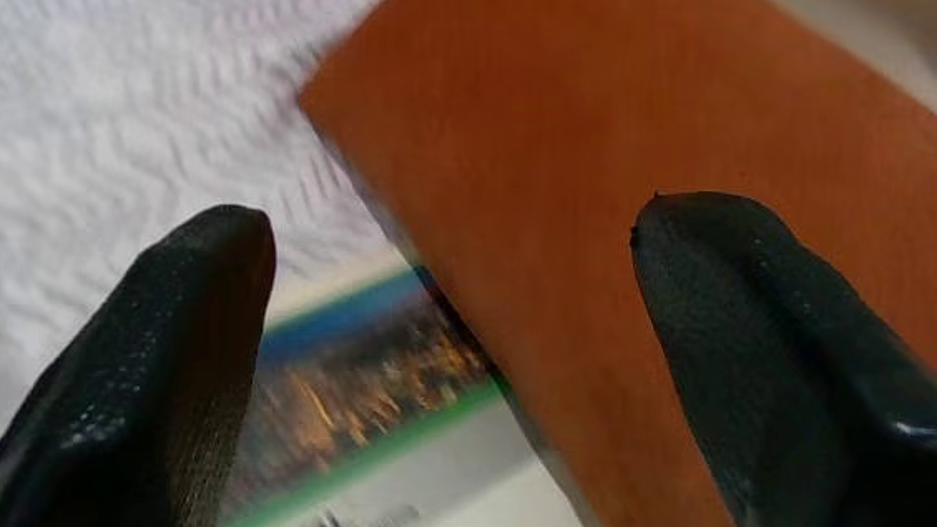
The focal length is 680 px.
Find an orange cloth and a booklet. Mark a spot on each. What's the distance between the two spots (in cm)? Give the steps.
Orange cloth: pixel (562, 70), depth ~ 31.9 cm
Booklet: pixel (389, 454), depth ~ 30.8 cm
Gap across the image ~ 19.6 cm
Depth gap = 31.9 - 30.8 = 1.1 cm
Straight-line distance = sqrt(gap across the image**2 + depth gap**2) = sqrt(19.6**2 + 1.1**2) = 19.6 cm
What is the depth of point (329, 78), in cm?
42.3
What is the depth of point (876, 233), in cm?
24.2
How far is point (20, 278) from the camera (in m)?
0.350
